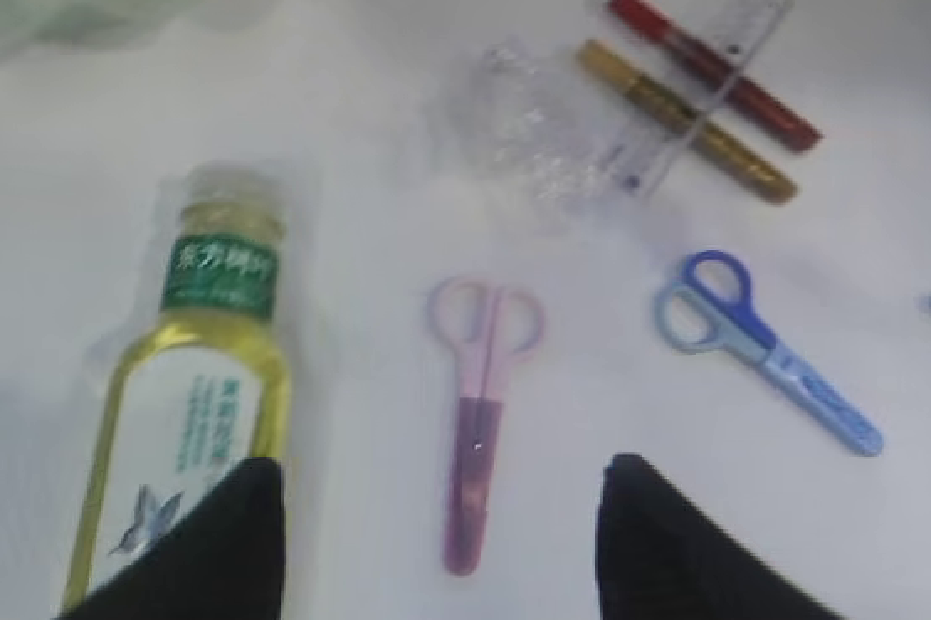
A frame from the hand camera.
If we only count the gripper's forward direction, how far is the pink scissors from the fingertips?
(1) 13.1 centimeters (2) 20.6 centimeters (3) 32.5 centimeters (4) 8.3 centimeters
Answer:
2
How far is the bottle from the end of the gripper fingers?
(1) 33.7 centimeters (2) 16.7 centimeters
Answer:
2
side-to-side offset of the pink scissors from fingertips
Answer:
1.8 centimeters to the right.
